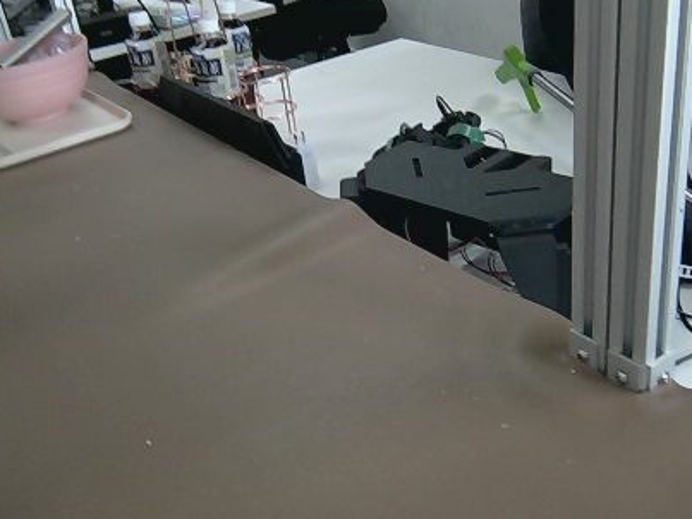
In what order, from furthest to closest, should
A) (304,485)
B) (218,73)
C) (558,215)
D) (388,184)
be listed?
(218,73) → (388,184) → (558,215) → (304,485)

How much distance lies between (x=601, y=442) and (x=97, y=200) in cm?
65.8

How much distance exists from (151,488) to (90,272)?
323 millimetres

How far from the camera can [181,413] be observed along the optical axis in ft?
1.87

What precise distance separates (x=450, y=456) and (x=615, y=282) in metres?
0.15

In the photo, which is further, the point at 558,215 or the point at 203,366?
the point at 558,215

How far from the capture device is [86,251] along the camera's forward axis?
81.9 centimetres

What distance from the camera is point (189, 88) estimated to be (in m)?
1.11

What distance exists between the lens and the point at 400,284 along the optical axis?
0.68 meters

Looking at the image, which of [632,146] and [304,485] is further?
[304,485]

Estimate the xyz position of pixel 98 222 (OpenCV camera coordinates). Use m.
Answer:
(-0.269, -0.040, 0.879)

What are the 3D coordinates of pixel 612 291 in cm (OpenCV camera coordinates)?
(17.0, 2.0, 50.0)

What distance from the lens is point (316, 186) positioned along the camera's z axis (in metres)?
1.13

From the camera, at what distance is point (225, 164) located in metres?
0.98

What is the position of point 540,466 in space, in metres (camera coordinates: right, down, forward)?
(0.117, 0.125, 0.475)

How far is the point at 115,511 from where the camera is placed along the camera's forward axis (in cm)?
49.5

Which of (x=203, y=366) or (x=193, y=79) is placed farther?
(x=193, y=79)

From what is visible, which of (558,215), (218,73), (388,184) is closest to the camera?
(558,215)

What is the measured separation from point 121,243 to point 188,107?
1.196ft

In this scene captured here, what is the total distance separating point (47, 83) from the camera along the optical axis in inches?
45.90

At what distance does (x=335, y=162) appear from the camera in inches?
46.98

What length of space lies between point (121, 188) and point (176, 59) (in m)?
0.39

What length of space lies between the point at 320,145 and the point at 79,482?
0.82m
